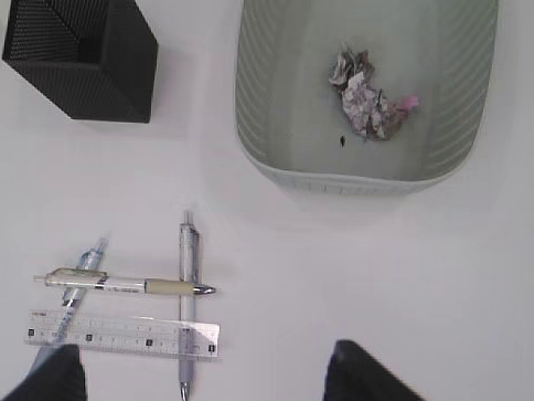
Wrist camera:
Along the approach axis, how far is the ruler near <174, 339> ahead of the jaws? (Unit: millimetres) 257 mm
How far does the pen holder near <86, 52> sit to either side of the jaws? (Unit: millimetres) 92 mm left
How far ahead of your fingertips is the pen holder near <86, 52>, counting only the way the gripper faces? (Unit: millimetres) 399 mm
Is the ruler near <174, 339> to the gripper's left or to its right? left
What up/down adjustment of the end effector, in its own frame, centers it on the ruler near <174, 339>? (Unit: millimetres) 171 mm down
